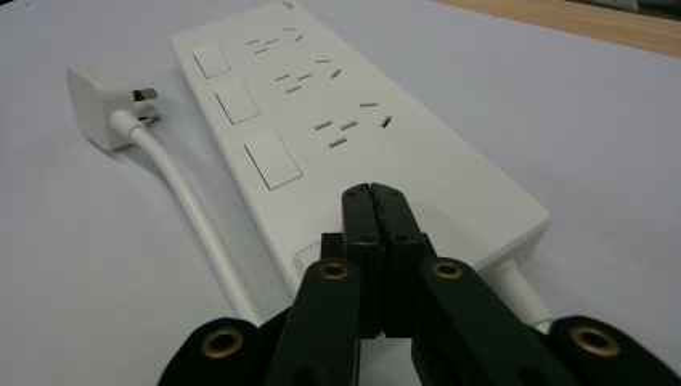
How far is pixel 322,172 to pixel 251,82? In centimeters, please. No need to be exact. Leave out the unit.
7
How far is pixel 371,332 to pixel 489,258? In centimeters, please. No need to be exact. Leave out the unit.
5
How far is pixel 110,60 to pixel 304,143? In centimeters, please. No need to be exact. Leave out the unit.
21
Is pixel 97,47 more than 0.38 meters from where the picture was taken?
no
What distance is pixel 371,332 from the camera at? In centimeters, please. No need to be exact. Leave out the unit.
8
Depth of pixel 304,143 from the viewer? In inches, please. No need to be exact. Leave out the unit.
6
